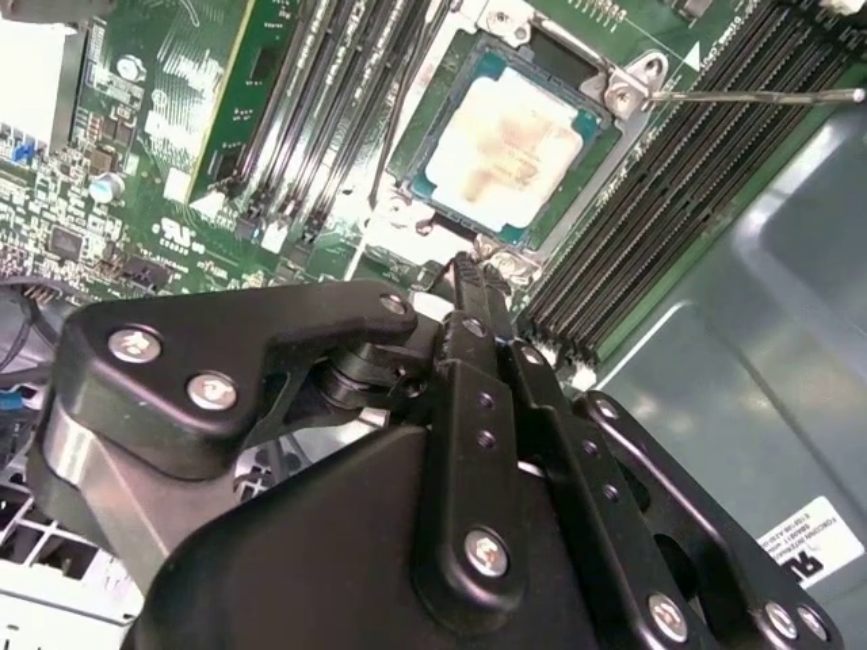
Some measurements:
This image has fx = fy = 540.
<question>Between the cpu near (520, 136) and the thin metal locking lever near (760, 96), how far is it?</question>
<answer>7.0 cm</answer>
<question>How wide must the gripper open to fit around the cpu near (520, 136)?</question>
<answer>4.7 cm</answer>
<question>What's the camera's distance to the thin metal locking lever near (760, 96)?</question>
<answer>12.9 cm</answer>
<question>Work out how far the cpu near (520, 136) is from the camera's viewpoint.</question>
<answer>17.8 cm</answer>
